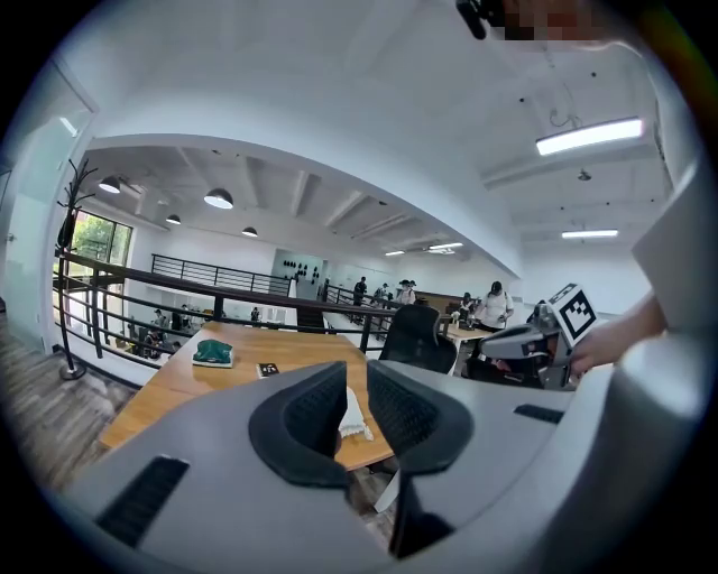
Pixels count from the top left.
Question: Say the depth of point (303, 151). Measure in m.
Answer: about 1.151 m

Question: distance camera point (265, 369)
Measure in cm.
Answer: about 61.2 cm

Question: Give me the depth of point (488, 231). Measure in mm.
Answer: about 2503 mm

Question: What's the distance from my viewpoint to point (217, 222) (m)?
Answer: about 4.944 m

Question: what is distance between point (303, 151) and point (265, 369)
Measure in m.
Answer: about 1.540 m

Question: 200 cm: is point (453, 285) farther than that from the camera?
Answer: yes

